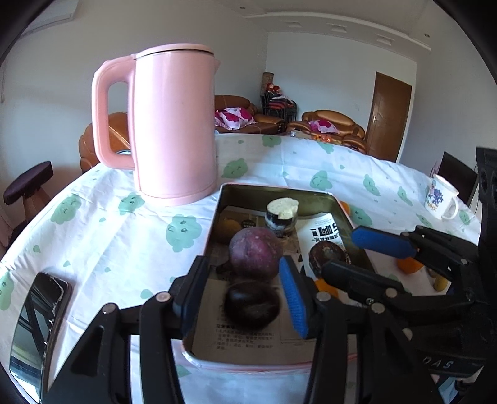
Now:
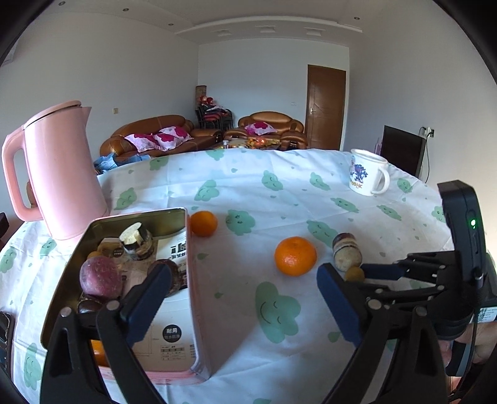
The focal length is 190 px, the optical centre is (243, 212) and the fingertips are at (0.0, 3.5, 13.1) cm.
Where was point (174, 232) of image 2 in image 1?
[310, 214]
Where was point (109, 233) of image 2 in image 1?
[235, 201]
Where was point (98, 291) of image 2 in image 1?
[268, 270]
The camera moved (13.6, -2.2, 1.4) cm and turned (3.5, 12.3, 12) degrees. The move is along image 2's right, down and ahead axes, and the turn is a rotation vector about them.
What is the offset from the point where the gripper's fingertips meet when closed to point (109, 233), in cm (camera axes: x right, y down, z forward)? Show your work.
Same point in image 1: (235, 201)
Lens distortion: too large to triangulate
Depth ~ 22.9 cm
Right of the camera ~ -19.8 cm
Down from the camera ~ 3.0 cm
Offset = (right, down, depth) - fingertips = (-19.8, 3.0, 22.9) - (0.0, 3.5, 13.1) = (-19.8, -0.5, 9.8) cm
Between the fingers? no
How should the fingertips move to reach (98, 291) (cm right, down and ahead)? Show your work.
Same point in image 1: (268, 270)
Lens distortion: too large to triangulate
Depth ~ 12.9 cm
Right of the camera ~ -13.6 cm
Down from the camera ~ 7.5 cm
Offset = (right, down, depth) - fingertips = (-13.6, 7.5, 12.9) - (0.0, 3.5, 13.1) = (-13.6, 4.0, -0.2) cm
Between the fingers? no
